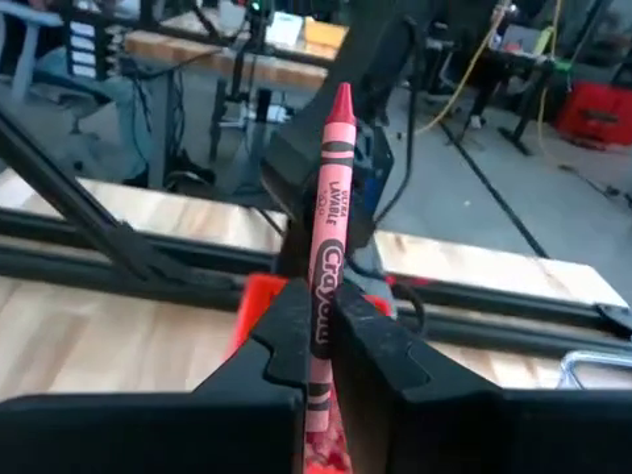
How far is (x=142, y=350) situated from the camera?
0.319 meters

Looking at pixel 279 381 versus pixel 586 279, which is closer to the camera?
pixel 279 381

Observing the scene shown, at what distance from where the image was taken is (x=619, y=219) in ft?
10.215

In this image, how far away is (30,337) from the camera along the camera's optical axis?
1.001 ft

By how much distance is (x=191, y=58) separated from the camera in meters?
1.238

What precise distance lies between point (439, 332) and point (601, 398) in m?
0.375

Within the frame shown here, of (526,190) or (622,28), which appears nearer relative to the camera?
(526,190)

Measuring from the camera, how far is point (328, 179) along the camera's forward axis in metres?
0.102

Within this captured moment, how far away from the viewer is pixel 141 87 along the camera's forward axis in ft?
4.610

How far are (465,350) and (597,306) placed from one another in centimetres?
17.9

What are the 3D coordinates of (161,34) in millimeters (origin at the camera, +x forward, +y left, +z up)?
(1315, 490, 639)

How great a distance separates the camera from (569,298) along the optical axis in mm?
521

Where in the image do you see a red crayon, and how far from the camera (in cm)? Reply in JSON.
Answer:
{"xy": [331, 198], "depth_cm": 10.2}

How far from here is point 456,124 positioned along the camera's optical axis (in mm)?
4254

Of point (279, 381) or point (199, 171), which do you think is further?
point (199, 171)

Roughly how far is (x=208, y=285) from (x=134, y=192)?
0.707 ft

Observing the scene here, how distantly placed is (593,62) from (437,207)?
3.107 metres

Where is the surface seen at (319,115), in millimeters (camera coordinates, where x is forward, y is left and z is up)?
(308, -2, 87)
